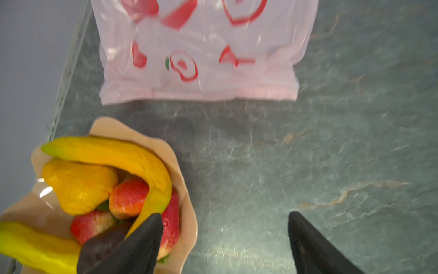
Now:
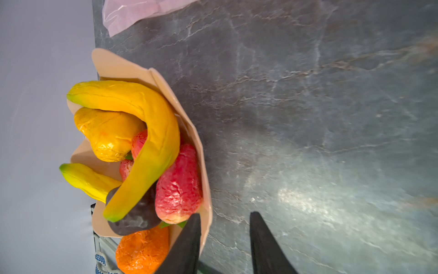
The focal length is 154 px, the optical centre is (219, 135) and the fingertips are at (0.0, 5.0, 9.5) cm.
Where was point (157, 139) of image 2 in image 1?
[161, 185]
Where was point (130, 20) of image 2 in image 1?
[127, 97]
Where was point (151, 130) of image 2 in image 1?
[155, 179]
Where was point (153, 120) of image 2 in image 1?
[155, 172]
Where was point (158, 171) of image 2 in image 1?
[163, 206]
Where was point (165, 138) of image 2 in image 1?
[167, 184]
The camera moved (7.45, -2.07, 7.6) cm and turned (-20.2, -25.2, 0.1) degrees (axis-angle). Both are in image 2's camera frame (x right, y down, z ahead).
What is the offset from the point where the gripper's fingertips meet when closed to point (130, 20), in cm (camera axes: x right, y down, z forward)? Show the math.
In image 1: (127, 97)
Lens distortion: small
With the camera's turn undone = (127, 97) rotated by (20.2, 25.2, -0.1) degrees = (197, 42)
Parallax in x = 197 − 130 = 67 px
Pixels from centre = 197 − 219 = -22 px
Depth = (focal length × move right − pixels from centre × move ahead) / parallax = (154 × 7.45 − (-22) × 7.6) / 67 = (1147.3 − (-167.2)) / 67 = 1314.5 / 67 = 19.6 cm
Right of the camera ≈ -11.4 cm
Down from the camera ≈ -13.7 cm
Offset = (right, down, depth) − fingertips = (-11.4, -13.7, 19.6) − (0.0, 5.0, 9.5) = (-11.4, -18.7, 10.1) cm
Would closing now pinch that exact spot? no
